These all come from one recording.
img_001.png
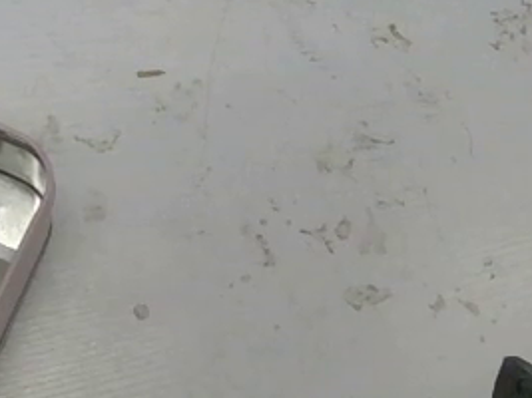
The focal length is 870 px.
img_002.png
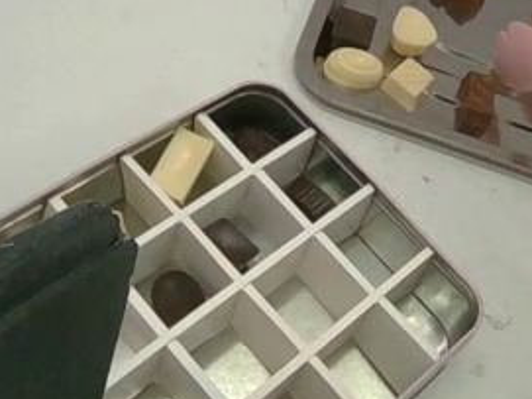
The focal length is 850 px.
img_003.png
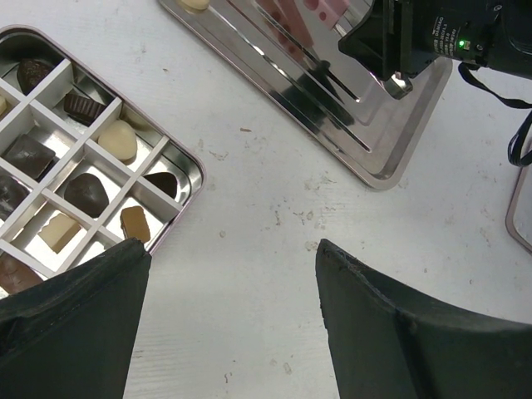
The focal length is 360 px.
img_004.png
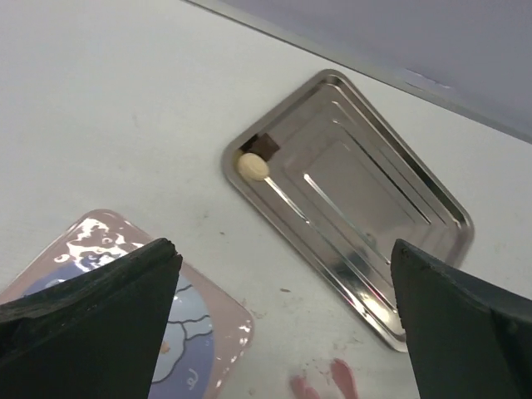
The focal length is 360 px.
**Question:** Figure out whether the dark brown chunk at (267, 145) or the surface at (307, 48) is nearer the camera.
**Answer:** the dark brown chunk at (267, 145)

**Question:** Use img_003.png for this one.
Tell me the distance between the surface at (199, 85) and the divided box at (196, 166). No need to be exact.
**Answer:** 0.11 m

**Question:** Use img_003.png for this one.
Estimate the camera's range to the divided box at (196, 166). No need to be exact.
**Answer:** 0.29 m

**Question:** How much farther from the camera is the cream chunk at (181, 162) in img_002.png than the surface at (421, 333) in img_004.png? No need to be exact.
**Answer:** 0.34 m

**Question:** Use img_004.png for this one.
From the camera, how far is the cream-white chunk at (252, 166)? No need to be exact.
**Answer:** 0.43 m

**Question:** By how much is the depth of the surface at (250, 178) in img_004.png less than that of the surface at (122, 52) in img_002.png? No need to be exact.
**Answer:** 0.10 m

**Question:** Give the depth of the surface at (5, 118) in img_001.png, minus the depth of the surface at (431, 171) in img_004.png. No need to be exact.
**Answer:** -0.19 m

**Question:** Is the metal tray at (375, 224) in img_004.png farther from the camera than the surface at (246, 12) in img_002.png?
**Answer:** no

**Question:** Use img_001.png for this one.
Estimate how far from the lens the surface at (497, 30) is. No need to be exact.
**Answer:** 0.45 m

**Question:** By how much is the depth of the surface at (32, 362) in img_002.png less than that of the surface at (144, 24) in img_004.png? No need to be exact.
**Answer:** 0.34 m

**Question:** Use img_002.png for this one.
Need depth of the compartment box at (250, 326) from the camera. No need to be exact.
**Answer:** 0.42 m

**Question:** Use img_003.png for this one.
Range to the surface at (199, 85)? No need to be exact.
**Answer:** 0.36 m

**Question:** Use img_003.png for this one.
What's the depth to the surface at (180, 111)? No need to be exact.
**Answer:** 0.34 m

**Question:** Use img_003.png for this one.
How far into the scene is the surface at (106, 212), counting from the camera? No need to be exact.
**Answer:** 0.25 m

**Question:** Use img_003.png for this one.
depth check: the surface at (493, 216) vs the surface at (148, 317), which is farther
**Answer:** the surface at (493, 216)

